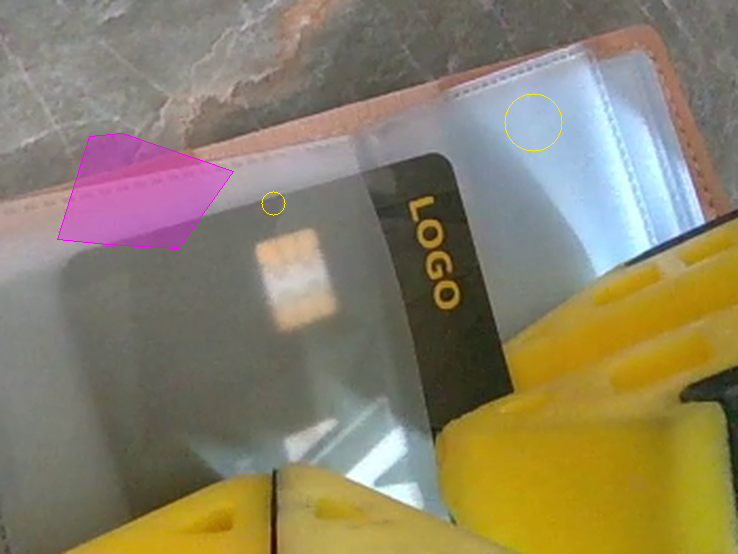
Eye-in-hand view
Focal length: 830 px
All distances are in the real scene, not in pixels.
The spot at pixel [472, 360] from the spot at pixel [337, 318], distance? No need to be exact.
About 2cm apart.
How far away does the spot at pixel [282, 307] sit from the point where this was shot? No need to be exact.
Close to 10cm.
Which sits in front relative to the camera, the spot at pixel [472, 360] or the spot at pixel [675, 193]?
Should be the spot at pixel [472, 360].
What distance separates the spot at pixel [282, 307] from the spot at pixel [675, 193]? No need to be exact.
roughly 9cm
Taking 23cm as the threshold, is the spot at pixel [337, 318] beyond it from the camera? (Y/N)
N
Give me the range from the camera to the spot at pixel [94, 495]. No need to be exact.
9cm.
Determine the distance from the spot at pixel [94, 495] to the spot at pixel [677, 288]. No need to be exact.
That's roughly 8cm.
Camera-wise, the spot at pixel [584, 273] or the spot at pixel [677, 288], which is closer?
The spot at pixel [677, 288] is nearer.
